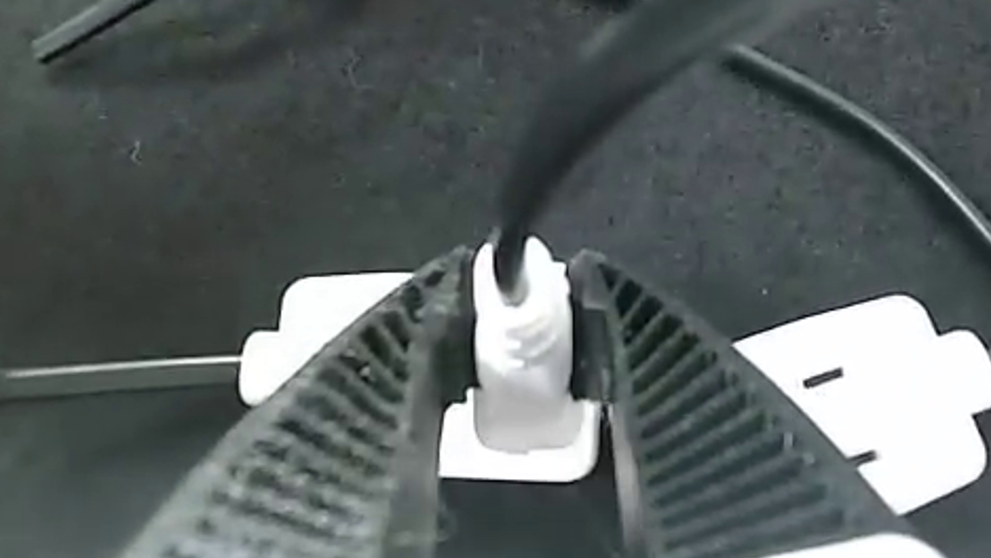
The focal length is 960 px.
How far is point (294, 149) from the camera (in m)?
0.174
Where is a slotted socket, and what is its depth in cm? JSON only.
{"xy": [871, 398], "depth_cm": 13.7}
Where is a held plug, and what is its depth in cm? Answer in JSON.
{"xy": [503, 347], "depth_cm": 11.9}
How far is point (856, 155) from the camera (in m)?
0.165
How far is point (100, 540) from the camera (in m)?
0.156
